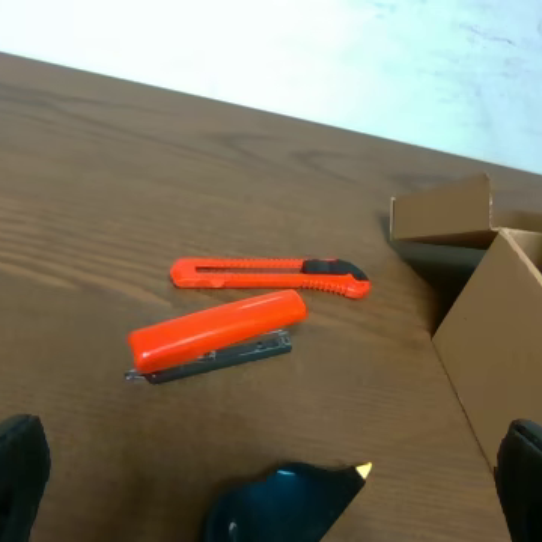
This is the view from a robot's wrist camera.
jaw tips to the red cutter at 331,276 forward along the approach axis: 0.254 m
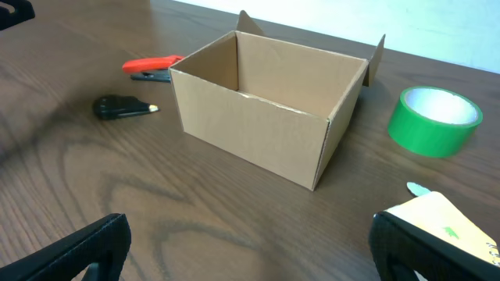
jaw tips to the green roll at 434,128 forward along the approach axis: 0.195 m
